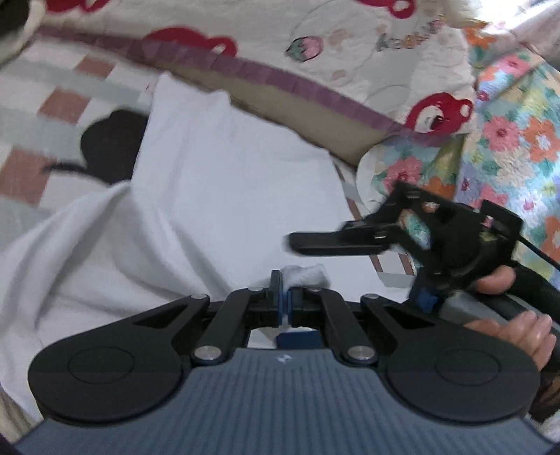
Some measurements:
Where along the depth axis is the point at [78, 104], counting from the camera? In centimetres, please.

Close to 26.3 centimetres.

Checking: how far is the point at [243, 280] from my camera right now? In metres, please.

The point at [243, 280] sits about 0.293 metres away.

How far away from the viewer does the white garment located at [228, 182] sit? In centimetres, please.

Looks like 37.2 centimetres.

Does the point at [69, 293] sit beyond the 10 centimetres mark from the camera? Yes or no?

yes

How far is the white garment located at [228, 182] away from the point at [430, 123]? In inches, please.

Around 24.6 inches.

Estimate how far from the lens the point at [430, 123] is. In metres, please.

I'd say 0.650 metres.

